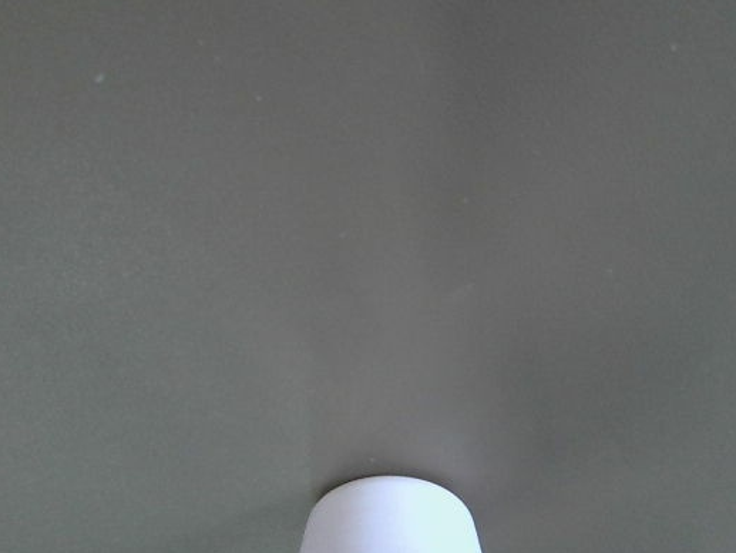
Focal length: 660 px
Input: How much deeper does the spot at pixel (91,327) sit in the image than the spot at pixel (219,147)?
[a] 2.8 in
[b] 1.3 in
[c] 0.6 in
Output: [b] 1.3 in
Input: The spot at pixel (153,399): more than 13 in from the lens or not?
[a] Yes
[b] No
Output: [b] No
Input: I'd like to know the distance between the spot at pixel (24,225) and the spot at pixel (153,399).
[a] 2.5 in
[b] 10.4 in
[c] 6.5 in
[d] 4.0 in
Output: [a] 2.5 in
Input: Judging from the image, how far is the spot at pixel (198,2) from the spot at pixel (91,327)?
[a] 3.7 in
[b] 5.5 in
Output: [a] 3.7 in
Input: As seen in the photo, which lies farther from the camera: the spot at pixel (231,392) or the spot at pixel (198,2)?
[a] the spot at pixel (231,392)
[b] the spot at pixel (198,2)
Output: [a] the spot at pixel (231,392)
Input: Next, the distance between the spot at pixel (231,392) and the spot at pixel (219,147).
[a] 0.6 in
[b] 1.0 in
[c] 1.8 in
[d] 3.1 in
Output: [d] 3.1 in
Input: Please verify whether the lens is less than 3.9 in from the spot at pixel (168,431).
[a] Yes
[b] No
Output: [b] No
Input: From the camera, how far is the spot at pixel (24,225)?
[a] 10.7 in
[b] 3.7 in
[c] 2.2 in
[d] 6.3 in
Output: [d] 6.3 in
